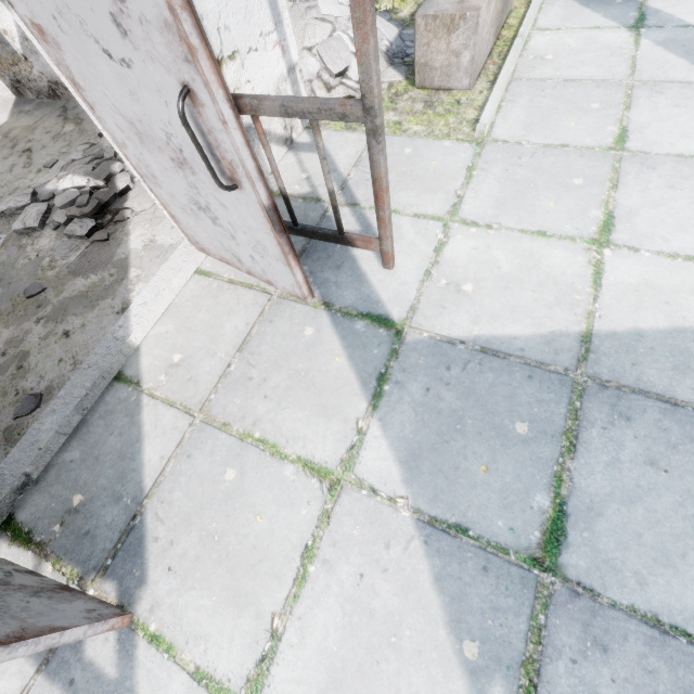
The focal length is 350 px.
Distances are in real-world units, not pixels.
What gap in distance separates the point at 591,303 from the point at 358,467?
67.0 inches

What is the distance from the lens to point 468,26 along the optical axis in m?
3.00

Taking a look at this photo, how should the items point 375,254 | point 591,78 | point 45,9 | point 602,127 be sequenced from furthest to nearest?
1. point 591,78
2. point 602,127
3. point 375,254
4. point 45,9

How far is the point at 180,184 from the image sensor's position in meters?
2.01

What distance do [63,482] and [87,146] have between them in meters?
3.87

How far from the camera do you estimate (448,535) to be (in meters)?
1.65

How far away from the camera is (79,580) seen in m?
1.83

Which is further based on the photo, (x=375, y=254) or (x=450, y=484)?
(x=375, y=254)

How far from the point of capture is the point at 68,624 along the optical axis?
1.37 metres

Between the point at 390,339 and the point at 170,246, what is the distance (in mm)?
2033

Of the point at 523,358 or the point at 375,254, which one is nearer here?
the point at 523,358

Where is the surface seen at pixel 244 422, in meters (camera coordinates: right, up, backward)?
(-0.62, -0.46, -2.11)

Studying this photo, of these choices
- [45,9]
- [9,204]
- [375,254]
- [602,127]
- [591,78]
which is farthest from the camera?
[9,204]

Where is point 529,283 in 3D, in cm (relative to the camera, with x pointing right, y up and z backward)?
(118, 41, -224)

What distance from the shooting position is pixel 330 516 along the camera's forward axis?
1775mm

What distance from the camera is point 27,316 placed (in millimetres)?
2777

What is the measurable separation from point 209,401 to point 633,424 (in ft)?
7.76

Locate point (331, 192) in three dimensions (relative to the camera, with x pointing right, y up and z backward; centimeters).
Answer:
(-10, 94, -212)

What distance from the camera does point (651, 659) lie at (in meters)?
1.34

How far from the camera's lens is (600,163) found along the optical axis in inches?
104

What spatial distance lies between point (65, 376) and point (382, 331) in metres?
2.20

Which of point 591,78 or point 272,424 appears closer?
point 272,424

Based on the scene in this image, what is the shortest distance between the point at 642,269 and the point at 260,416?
2.52 metres
